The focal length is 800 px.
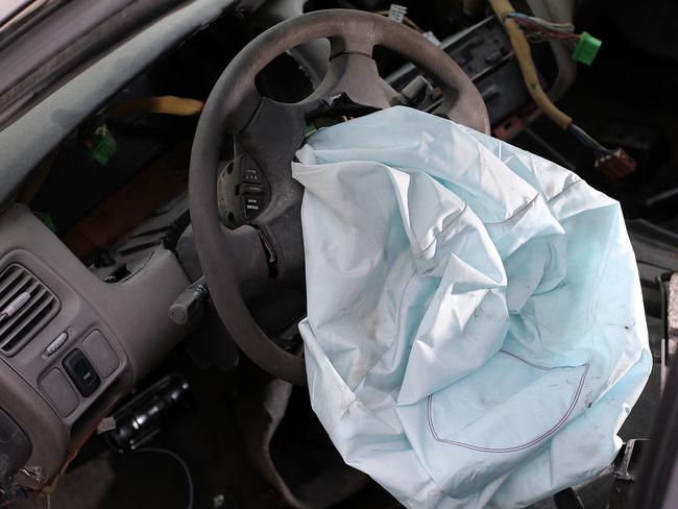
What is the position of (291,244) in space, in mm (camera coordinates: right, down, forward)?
(-65, -14, 1095)

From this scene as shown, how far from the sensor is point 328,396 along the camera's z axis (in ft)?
3.26

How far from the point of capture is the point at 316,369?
102 cm

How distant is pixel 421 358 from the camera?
0.96 meters

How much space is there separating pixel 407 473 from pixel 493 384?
16 centimetres

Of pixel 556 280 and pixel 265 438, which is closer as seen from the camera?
pixel 556 280

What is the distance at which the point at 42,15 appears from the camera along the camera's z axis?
40.1 inches

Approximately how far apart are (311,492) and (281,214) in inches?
27.1

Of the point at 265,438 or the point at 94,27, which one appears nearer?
the point at 94,27

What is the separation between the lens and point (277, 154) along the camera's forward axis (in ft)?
3.62

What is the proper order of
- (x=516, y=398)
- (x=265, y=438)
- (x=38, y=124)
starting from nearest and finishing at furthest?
(x=516, y=398)
(x=38, y=124)
(x=265, y=438)

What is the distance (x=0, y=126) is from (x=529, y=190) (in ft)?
2.29

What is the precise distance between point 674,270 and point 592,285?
0.58 m

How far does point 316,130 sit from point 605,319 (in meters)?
0.47

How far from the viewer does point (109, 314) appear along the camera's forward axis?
1.21 meters

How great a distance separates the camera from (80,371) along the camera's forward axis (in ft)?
3.88

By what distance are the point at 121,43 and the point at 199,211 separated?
358 millimetres

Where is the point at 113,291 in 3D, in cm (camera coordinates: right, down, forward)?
(-34, 6, 122)

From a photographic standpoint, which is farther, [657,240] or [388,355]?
[657,240]

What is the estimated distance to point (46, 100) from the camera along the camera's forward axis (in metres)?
1.17

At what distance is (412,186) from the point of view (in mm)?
1016

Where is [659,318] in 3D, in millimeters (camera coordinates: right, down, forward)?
(571, 114, 1429)

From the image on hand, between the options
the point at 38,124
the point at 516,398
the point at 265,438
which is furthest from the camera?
the point at 265,438
